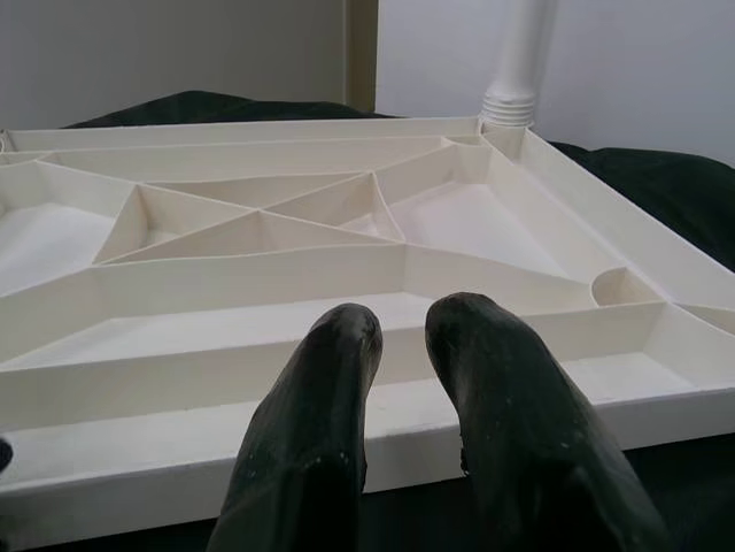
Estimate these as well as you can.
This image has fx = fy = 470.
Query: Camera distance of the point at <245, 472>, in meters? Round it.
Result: 0.06 m.
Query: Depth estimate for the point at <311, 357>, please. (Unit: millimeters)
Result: 73 mm.
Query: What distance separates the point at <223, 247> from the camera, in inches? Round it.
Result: 8 in.
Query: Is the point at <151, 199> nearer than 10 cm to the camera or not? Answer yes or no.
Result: No.
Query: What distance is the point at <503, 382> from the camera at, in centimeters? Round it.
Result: 7 cm.
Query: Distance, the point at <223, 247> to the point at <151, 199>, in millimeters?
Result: 60 mm.
